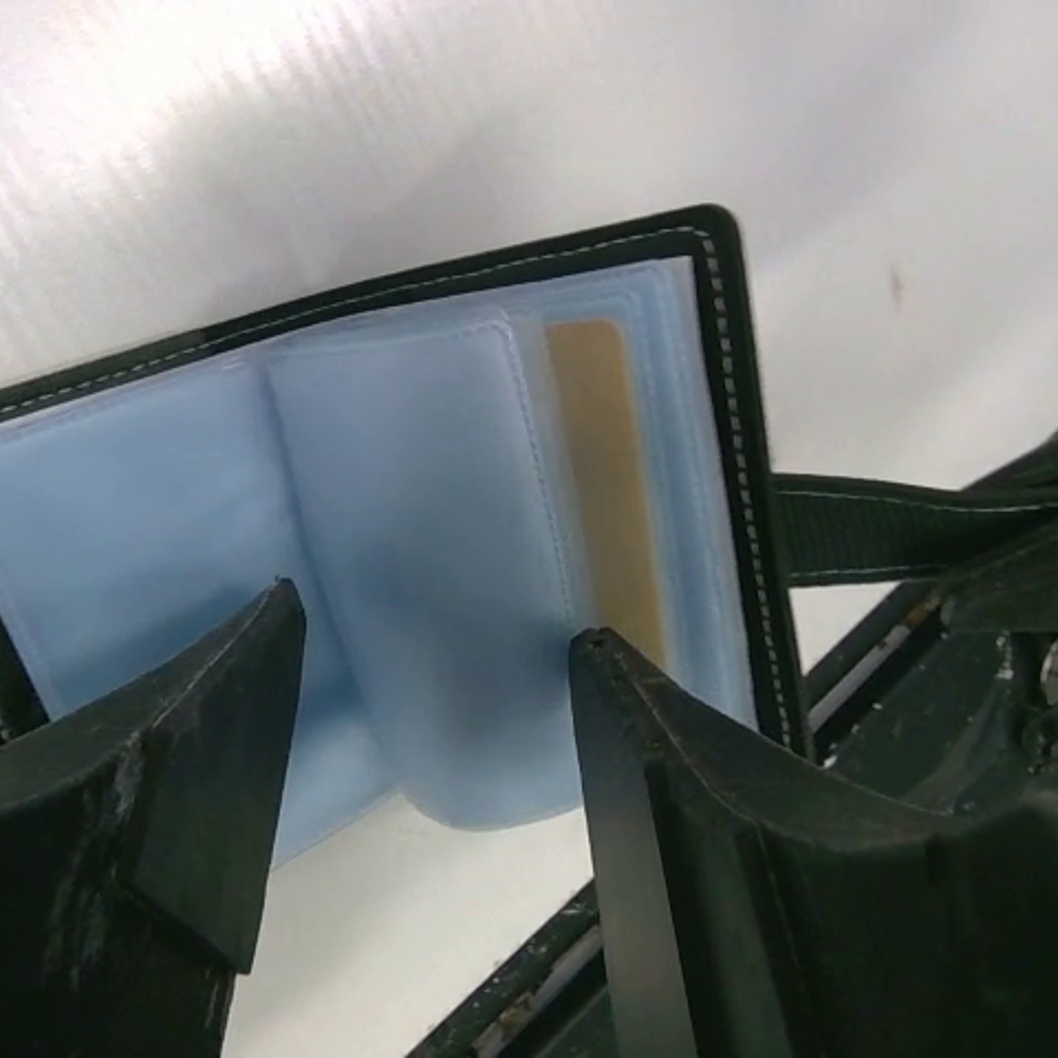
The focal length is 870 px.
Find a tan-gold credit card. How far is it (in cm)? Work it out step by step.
Position in the image: (611, 497)
Opposite edges: (576, 499), (645, 489)
Size in the image = sqrt((645 - 576)^2 + (499 - 489)^2) = 70 px
Physical size ≈ 1.1 cm
Depth = focal length * physical size / size in the image = 870 * 1.1 / 70 = 13.7 cm
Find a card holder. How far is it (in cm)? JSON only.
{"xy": [117, 552], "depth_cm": 14.3}
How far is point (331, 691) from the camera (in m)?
0.165
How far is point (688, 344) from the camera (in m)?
0.124
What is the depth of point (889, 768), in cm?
28.7
